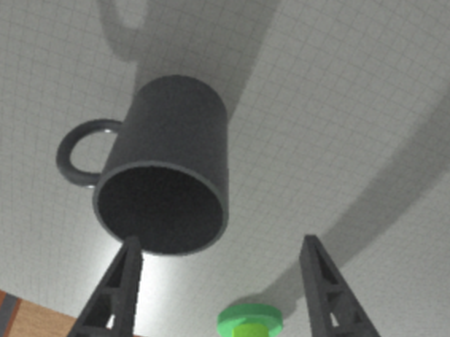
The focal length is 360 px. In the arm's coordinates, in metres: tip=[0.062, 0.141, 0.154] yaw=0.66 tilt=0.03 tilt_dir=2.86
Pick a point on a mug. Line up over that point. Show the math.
Mug: pixel (155, 194)
Going straight down, the gripper lands at: (223, 79)
Error right in the image ≈ -0.049 m
Error up in the image ≈ -0.067 m
Image right, in the arm's axes = (cos(yaw), sin(yaw)) = (cos(0.66), sin(0.66)) = (0.790, 0.613)
Image up, in the arm's axes = (-sin(yaw), cos(yaw)) = (-0.613, 0.790)
Move = error right × image right + error up × image up = -0.049 × (0.790, 0.613) + (-0.067) × (-0.613, 0.790) = (0.002, -0.083) m
New position = tip + move = (0.062, 0.141) + (0.002, -0.083) = (0.064, 0.058) m
Distance to move = √(0.002² + (-0.083)²) = 0.083 m
Already lined up (within 0.02 m)? 0.083 ≥ 0.02, so no
